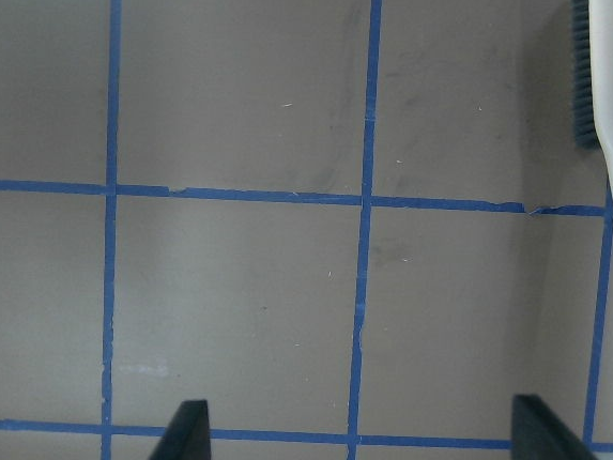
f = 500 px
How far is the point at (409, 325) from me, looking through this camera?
48.5 centimetres.

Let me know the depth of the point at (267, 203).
47.8 centimetres.

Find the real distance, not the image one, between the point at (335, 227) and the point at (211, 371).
18.7 centimetres.

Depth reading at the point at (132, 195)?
48.0 centimetres.

